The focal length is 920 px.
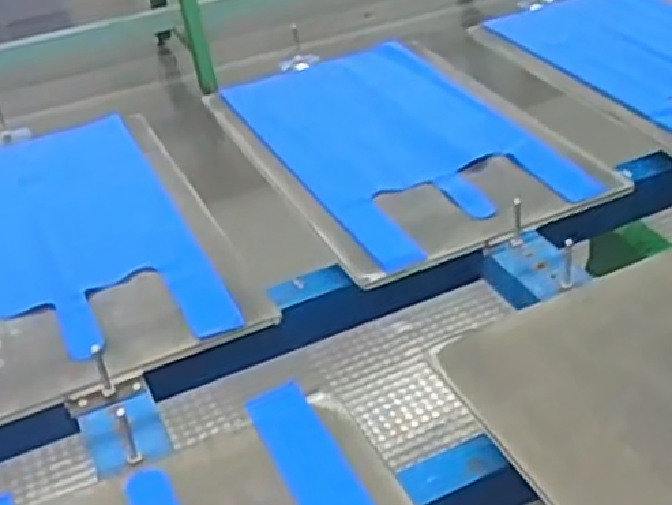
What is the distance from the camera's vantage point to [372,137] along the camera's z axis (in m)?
1.33

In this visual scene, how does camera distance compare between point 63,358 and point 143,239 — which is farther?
point 143,239

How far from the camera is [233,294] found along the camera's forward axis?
3.485 feet

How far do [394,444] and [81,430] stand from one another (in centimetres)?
116.8

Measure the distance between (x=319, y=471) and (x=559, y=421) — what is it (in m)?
0.23

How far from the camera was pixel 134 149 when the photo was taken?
4.517 feet

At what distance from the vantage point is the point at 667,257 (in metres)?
1.04

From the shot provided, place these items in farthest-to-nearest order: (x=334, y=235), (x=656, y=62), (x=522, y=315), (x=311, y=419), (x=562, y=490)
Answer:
1. (x=656, y=62)
2. (x=334, y=235)
3. (x=522, y=315)
4. (x=311, y=419)
5. (x=562, y=490)

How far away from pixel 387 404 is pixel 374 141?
0.98m

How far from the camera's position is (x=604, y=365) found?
0.90 meters

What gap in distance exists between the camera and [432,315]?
2.25 m

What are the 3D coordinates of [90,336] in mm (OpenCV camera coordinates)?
(-268, 92, 1026)

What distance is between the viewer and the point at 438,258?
3.576ft

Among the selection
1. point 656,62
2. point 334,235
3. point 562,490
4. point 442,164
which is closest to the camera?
point 562,490

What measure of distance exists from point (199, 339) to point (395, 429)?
1128mm

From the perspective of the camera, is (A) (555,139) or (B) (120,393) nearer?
(B) (120,393)

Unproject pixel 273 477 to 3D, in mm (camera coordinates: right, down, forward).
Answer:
(-57, 204, 843)

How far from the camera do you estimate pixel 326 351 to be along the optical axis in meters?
2.29

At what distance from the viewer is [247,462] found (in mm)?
864

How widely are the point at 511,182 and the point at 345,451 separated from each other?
525 mm

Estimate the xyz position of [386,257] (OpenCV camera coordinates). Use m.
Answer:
(0.060, 0.006, 1.094)

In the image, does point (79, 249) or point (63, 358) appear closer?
point (63, 358)

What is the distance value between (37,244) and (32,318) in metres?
0.16
